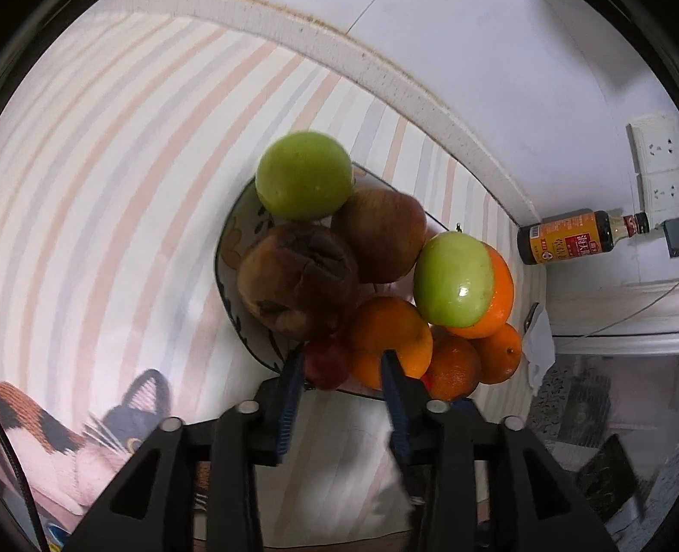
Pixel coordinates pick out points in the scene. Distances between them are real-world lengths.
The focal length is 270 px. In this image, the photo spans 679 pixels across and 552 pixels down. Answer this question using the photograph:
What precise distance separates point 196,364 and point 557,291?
626 mm

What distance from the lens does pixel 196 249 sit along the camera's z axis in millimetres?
155

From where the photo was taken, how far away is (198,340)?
5.86 inches

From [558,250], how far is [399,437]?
0.405m

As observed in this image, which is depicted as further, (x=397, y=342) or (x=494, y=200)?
(x=494, y=200)

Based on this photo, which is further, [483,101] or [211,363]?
[483,101]

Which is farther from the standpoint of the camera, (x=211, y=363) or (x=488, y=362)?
(x=488, y=362)

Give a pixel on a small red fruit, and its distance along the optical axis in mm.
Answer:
[327, 367], 136 mm

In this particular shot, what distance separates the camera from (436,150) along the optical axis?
0.286 meters

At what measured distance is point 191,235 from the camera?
15.4cm

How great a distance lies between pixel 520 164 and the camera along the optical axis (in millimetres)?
275

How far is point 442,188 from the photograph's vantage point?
279 mm

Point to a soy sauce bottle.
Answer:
[570, 242]

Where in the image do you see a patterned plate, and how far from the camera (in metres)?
[223, 270], 0.137 metres

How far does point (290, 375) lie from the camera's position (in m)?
0.096

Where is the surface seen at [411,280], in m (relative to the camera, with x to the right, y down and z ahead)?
(0.063, 0.004, 0.226)

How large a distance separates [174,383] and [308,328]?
10.2cm

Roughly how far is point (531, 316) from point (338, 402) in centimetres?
36.6

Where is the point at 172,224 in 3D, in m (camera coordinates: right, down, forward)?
(-0.111, -0.035, 0.149)

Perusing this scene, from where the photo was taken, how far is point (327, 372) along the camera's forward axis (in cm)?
13.6
